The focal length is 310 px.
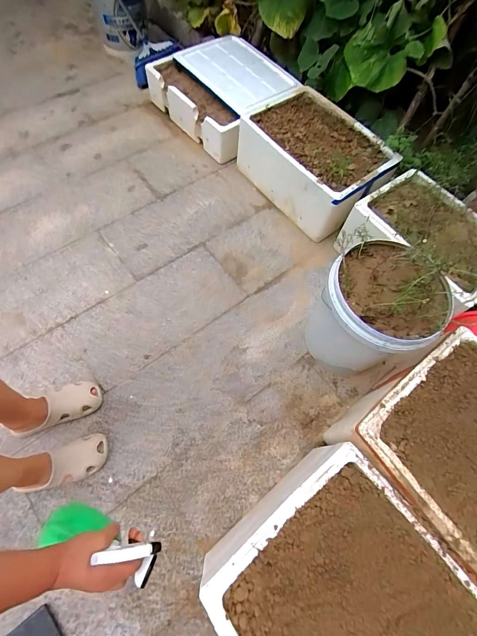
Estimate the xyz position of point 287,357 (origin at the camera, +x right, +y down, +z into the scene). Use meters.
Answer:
(0.171, 0.139, 1.088)

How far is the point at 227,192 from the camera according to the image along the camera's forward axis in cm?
137.1

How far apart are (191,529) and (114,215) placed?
1.146 metres

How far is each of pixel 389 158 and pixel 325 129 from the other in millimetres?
285

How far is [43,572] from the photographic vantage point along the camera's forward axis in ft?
1.242

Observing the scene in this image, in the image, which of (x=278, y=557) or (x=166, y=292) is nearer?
(x=278, y=557)

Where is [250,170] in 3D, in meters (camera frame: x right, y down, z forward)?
(0.053, -0.660, 1.387)

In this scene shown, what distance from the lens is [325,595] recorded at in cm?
60.9

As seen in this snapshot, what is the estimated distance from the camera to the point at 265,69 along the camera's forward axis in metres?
1.415

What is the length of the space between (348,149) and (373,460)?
3.774ft

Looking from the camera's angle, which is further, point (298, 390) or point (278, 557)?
point (298, 390)

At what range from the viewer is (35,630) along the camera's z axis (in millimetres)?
755

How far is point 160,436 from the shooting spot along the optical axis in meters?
0.953

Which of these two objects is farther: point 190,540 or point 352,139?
point 352,139

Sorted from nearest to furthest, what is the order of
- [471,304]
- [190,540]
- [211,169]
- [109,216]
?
1. [190,540]
2. [471,304]
3. [109,216]
4. [211,169]

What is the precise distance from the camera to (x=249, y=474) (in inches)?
36.61

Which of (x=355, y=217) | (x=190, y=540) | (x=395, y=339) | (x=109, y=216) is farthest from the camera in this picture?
(x=109, y=216)

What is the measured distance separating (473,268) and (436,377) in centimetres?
50.2

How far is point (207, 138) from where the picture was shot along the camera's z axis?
1364 millimetres

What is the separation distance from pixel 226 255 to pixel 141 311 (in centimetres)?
39.2

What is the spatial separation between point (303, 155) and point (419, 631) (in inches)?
53.83

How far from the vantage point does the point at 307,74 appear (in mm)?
1359

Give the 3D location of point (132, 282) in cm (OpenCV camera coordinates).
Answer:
(-39.2, -13.1, 115.2)
